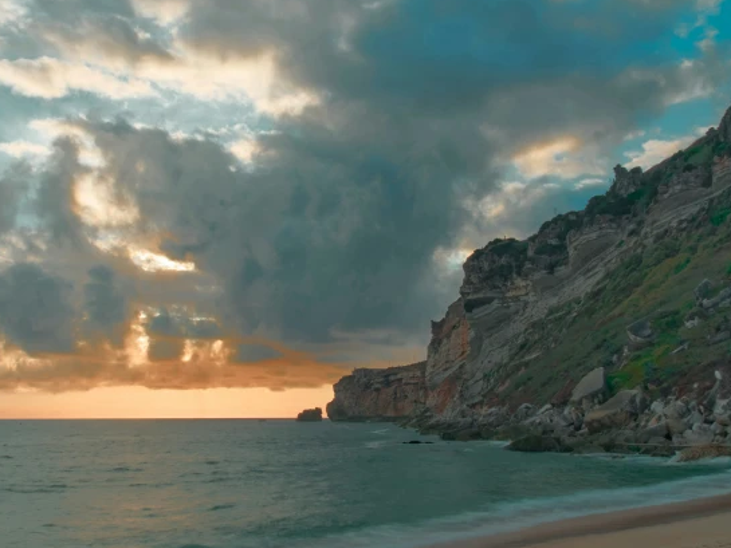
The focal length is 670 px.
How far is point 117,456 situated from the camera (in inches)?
2667

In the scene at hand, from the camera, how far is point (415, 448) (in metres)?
70.1

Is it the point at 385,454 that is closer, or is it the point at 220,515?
the point at 220,515

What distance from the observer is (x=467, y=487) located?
32327mm

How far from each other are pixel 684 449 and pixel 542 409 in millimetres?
25228

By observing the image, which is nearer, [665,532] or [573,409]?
[665,532]

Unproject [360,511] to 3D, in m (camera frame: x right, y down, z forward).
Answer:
(-0.21, 9.09, 25.45)

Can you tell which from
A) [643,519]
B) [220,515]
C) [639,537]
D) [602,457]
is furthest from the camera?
[602,457]

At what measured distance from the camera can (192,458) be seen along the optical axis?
6227 cm

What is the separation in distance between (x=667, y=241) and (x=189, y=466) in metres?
60.2

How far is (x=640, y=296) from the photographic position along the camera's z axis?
72945mm

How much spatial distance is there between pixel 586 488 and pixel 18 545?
74.7 ft

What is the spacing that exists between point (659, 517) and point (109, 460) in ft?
175

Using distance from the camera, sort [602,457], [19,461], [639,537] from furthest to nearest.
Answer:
[19,461]
[602,457]
[639,537]

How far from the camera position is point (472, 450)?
59.3 m

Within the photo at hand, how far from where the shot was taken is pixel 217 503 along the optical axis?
94.5 feet

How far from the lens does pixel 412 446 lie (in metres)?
72.8

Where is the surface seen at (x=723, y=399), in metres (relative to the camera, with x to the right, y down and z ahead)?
(23.75, 8.40, 45.09)

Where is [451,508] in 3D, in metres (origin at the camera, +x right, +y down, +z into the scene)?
(3.26, 8.94, 25.42)

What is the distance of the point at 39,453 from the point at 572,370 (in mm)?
58565

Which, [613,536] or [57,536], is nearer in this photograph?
[613,536]

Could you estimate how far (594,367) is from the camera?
65.2 metres

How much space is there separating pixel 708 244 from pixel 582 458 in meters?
35.6
